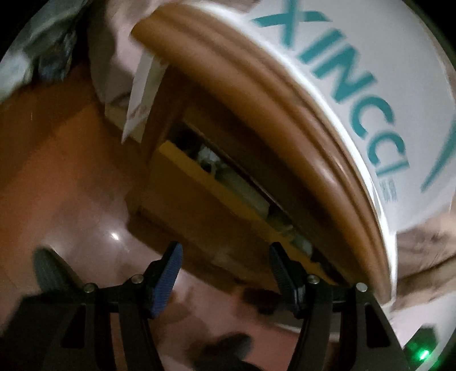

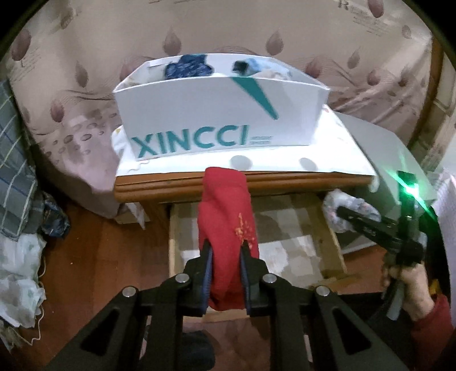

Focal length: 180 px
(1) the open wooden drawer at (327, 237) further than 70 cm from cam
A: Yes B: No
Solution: B
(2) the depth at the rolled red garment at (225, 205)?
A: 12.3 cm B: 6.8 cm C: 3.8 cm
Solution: A
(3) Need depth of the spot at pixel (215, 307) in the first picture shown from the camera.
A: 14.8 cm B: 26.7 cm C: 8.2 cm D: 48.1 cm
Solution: D
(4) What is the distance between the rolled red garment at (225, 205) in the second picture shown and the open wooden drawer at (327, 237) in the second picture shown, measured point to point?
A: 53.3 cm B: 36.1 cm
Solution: B
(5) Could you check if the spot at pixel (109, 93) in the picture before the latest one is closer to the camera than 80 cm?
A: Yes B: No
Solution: A
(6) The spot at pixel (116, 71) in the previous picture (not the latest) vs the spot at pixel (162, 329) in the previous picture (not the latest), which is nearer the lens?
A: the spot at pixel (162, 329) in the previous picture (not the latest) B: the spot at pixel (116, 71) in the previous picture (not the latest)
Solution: B
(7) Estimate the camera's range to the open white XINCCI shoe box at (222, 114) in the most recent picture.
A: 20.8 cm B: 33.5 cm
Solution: A
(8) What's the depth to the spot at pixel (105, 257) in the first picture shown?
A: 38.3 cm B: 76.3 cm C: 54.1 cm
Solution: A
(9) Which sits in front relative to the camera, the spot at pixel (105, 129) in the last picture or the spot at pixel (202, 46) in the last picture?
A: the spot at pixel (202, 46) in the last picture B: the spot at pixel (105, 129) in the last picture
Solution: A
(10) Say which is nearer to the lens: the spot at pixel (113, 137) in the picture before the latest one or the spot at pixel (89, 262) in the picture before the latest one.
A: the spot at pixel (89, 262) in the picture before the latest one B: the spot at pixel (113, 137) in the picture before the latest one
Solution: A
